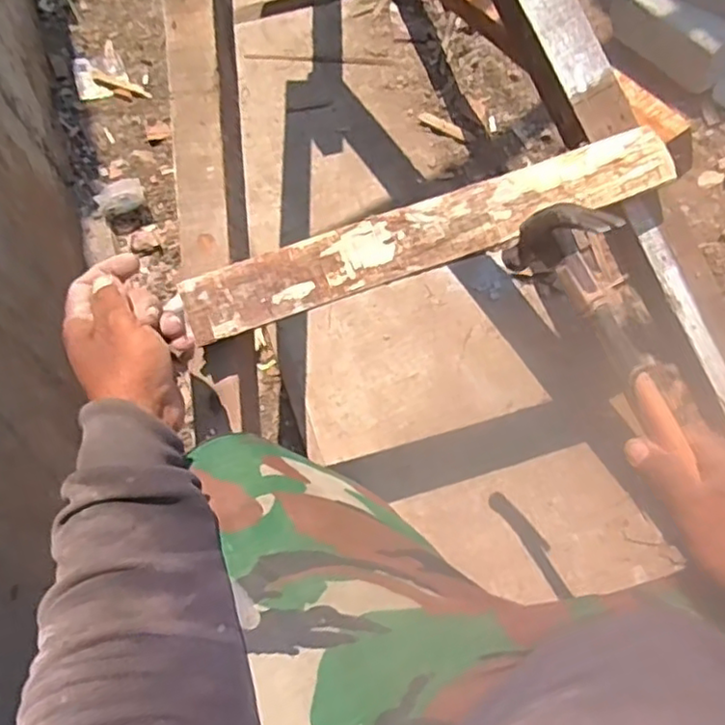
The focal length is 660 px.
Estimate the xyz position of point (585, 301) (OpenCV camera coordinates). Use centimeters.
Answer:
(16.2, -4.4, 48.1)

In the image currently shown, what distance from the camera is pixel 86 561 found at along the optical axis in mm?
386

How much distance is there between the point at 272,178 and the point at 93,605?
83.9 cm

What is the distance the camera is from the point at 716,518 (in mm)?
411

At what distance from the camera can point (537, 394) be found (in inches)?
36.94

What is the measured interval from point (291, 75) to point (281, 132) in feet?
0.433

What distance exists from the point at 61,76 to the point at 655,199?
3.600 feet

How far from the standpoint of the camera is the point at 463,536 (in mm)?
837

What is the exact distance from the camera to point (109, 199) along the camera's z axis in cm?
108.6

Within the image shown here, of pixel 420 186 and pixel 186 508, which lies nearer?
pixel 186 508

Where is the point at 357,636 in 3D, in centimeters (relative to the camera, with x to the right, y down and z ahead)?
(-0.3, 17.7, 42.8)

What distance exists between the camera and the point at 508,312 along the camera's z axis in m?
0.996

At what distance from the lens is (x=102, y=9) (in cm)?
131.1

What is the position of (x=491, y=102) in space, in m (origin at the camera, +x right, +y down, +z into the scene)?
(0.220, -0.444, 1.132)

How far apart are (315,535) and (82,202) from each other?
876mm

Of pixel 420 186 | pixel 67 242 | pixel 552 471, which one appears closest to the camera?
pixel 552 471

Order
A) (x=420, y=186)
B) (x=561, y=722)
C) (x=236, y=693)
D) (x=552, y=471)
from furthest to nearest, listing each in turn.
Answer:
(x=420, y=186)
(x=552, y=471)
(x=236, y=693)
(x=561, y=722)

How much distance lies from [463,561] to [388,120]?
0.737m

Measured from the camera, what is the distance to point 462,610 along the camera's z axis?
1.510 ft

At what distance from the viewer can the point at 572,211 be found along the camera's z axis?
462mm

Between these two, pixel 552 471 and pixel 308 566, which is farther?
pixel 552 471

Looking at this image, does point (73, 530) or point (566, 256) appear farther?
point (566, 256)

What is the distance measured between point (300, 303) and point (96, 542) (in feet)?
0.845
